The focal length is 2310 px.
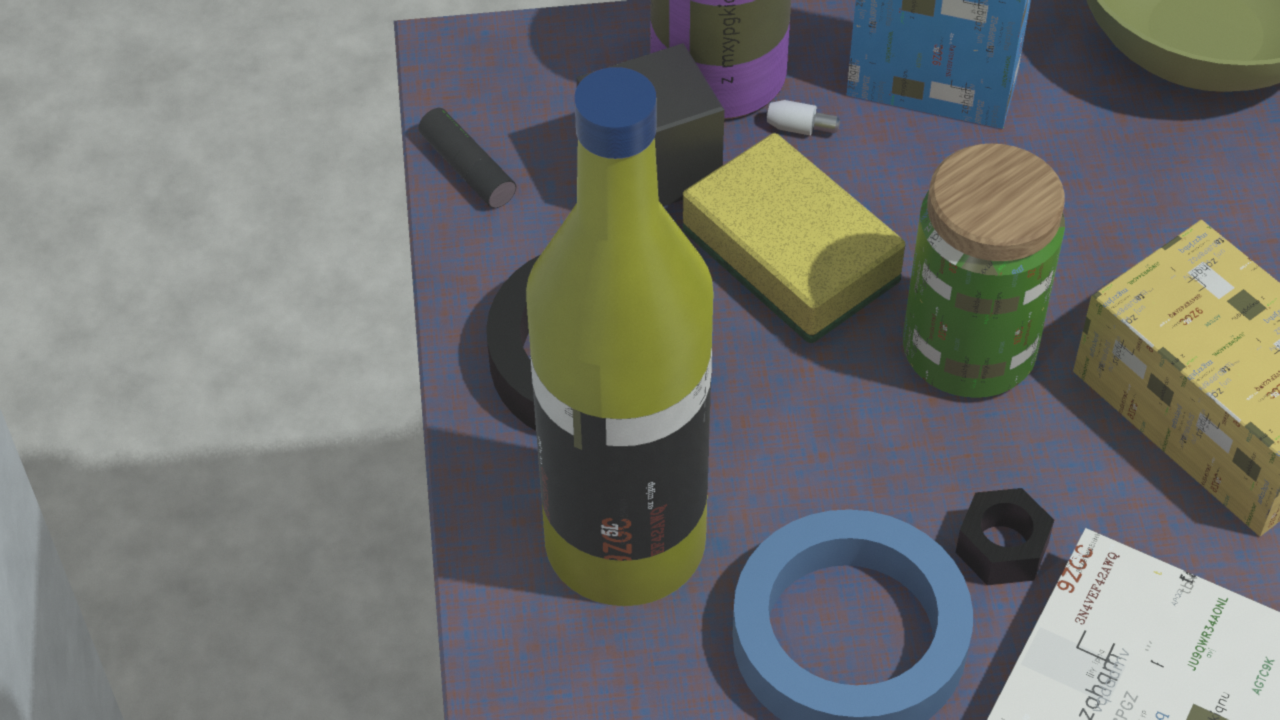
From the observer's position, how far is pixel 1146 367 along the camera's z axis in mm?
1087

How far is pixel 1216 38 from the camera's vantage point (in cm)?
127.2

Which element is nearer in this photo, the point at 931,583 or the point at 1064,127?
the point at 931,583

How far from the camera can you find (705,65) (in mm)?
1207

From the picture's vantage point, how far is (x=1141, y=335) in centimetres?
107.8

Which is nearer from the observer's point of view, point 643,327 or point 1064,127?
point 643,327

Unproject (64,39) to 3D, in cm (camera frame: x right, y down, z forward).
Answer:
(-62.3, -34.7, 250.2)

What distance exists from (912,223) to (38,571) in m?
0.741

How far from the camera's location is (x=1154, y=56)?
1.204 metres

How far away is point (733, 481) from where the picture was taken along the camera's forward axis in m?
1.105

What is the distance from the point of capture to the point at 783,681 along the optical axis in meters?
1.014

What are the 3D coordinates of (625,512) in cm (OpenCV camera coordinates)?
(-0.6, 6.6, 100.1)

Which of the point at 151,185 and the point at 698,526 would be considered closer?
the point at 698,526

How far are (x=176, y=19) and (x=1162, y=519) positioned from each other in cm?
167.5

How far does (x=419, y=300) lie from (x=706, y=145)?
16.6 cm

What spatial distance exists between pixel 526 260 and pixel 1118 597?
35.0 centimetres

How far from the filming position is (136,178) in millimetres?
2383
